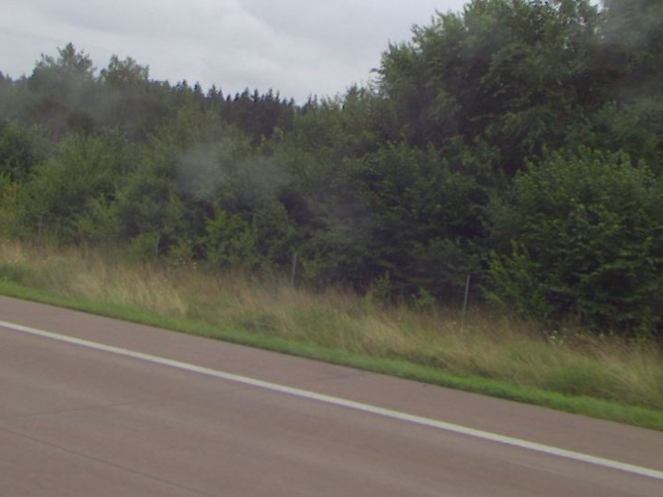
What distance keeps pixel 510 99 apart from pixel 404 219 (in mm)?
6259

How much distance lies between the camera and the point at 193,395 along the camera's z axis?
338 inches

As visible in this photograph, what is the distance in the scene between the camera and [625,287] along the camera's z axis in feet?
80.5

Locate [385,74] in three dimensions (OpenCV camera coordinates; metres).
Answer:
(1.96, -6.21, 33.70)

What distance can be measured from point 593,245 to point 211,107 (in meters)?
16.3

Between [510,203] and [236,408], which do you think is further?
[510,203]

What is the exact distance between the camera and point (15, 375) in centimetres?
829

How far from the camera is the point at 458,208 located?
27.8m

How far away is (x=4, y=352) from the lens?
9.33m

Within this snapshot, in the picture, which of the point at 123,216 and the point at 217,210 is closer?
the point at 217,210

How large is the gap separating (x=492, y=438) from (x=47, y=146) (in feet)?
119

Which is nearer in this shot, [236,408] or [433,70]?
[236,408]

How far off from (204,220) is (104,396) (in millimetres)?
26021

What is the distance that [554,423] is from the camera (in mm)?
9950

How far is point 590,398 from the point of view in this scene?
39.1 ft

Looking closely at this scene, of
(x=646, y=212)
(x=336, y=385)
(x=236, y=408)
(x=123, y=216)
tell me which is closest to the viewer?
(x=236, y=408)

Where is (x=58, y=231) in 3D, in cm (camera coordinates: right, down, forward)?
(-1041, -63, 3361)

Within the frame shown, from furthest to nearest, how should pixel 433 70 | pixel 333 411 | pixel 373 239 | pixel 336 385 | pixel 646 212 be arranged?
pixel 433 70
pixel 373 239
pixel 646 212
pixel 336 385
pixel 333 411

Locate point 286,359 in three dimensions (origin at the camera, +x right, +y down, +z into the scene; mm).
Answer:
(-636, 1462, 12375)

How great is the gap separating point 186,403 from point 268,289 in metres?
18.4

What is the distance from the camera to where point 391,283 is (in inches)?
1090

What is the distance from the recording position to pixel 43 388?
774 cm

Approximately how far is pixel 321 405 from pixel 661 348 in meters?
14.3
